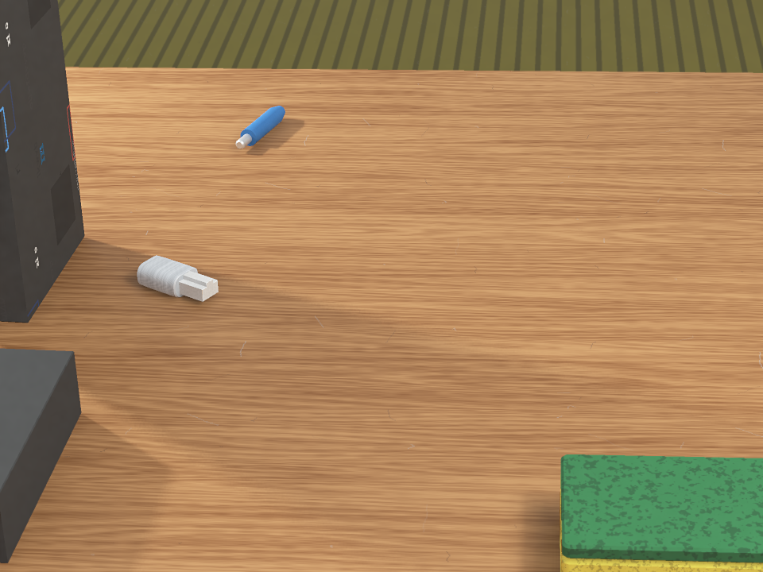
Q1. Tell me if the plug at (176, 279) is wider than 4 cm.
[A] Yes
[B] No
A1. B

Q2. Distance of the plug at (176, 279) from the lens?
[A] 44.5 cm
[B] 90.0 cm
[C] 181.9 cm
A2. B

